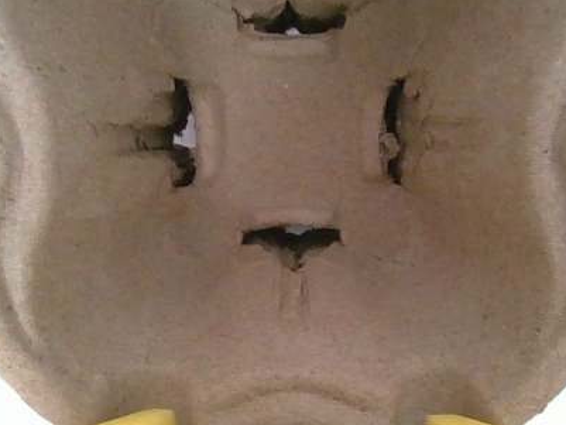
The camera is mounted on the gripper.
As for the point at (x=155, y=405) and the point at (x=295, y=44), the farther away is the point at (x=295, y=44).
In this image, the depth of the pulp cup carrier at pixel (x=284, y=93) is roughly 10.9 centimeters.
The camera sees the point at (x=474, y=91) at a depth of 9.0 centimeters.
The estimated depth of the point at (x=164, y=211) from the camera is 10.6 centimeters.
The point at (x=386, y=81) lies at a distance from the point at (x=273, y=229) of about 3.7 centimeters.
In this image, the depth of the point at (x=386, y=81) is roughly 10.7 centimeters.
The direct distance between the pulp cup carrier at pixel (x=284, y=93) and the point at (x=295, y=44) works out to 0.9 centimeters.
